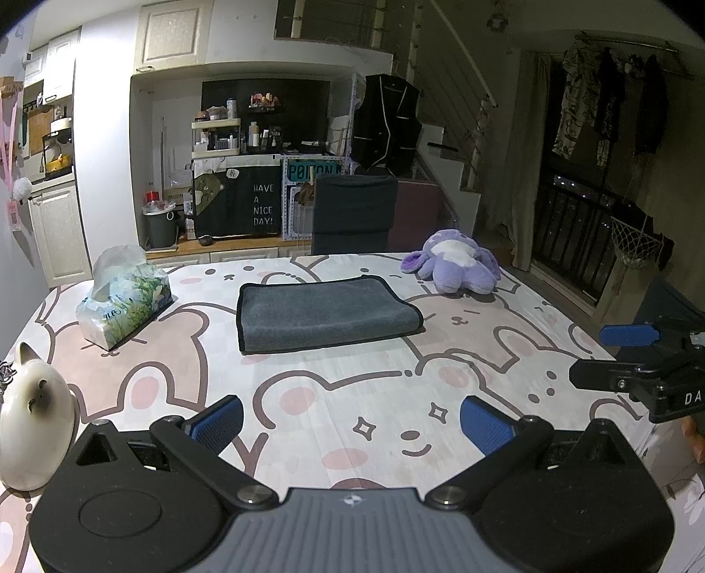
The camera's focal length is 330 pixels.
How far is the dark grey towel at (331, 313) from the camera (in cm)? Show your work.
Actual span ≈ 29.9 cm
Edge pixels: (236, 320), (415, 307)
Span in pixels = √((415 − 236)² + (320 − 307)²) = 179 px
Distance = focal length × actual span ÷ span in pixels = 330 × 29.9 ÷ 179 = 55.1 cm
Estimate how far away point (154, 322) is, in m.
0.504
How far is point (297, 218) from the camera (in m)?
2.149
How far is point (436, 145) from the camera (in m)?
2.077
